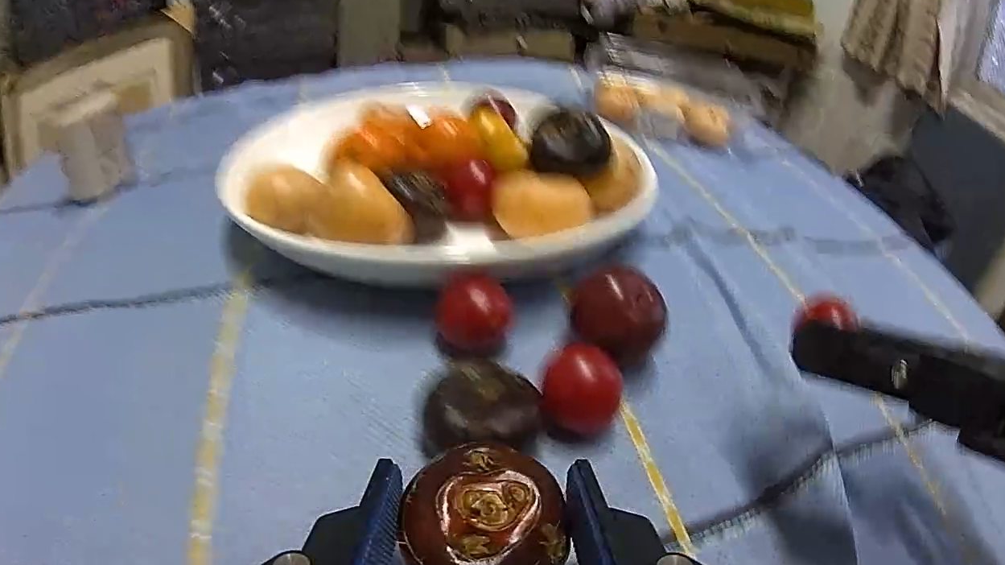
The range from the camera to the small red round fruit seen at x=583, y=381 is sixteen centimetres.
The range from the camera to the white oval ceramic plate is thirty-one centimetres.
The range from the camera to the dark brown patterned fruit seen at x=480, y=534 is ten centimetres.
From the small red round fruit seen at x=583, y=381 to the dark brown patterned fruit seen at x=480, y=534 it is seven centimetres.
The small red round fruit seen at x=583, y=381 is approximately three centimetres in width.
